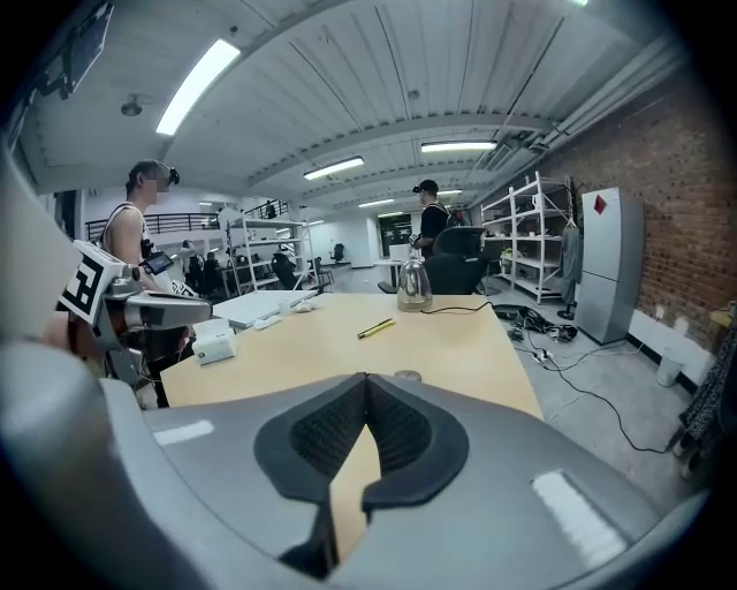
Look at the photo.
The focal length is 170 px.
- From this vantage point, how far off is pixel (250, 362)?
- ~1.5 ft
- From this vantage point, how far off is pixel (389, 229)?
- ~17.0 ft
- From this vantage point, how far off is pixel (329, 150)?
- ~7.8 ft
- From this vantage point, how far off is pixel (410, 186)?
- ~15.5 ft
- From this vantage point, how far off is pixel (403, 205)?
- ~15.9 ft
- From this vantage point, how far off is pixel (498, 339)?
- ~1.4 ft
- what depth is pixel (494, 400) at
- ~0.8 ft
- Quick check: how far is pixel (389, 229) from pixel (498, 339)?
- ~16.9 ft
